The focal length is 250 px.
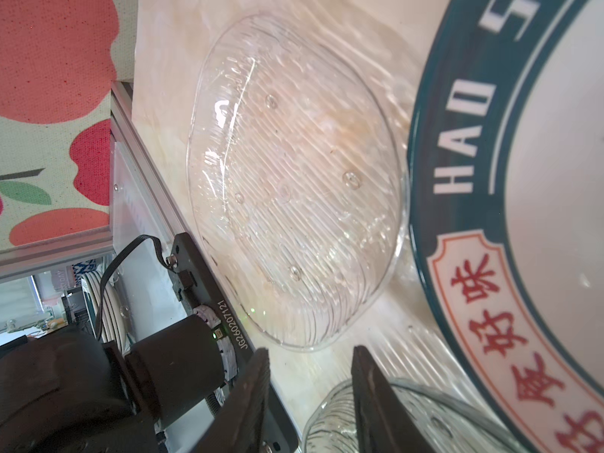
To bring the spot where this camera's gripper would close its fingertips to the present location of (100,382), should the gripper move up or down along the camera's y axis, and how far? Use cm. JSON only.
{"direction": "down", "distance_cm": 4.1}

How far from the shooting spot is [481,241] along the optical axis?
0.074 meters

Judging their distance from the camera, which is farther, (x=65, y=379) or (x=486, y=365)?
(x=65, y=379)

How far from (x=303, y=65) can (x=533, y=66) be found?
89 millimetres

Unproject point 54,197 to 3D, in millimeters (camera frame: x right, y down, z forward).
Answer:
(-374, -41, 394)

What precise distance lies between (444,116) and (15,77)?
40.9 cm

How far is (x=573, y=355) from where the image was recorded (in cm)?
6.8

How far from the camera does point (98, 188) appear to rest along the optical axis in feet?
1.403

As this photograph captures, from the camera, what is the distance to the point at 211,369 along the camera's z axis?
0.666ft

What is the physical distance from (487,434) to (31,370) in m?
0.235

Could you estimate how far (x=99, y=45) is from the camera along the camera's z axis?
287 mm

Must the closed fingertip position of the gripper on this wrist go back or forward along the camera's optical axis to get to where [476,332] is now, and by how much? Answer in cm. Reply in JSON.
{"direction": "back", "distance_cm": 1.8}

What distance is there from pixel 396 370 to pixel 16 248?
22.78 inches

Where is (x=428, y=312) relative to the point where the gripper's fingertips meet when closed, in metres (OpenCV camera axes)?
(0.049, -0.015, 0.006)

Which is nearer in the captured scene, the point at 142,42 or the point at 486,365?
the point at 486,365

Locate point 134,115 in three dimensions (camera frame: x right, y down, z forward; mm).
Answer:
(-186, -116, 284)

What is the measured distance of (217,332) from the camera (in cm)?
21.4

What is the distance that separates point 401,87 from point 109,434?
21.9 centimetres

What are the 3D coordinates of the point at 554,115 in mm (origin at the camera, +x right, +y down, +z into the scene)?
(64, -26, 61)

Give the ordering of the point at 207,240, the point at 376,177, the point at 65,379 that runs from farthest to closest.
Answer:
the point at 207,240
the point at 65,379
the point at 376,177

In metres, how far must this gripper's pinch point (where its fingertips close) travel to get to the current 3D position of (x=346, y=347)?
0.050

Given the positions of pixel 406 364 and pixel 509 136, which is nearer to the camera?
pixel 509 136

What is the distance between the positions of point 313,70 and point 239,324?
190mm

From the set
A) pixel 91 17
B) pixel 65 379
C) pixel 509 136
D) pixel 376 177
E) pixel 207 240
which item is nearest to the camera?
pixel 509 136

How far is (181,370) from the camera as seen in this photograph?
0.191m

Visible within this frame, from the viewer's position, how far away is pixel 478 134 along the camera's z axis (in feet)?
0.226

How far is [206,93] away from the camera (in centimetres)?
18.0
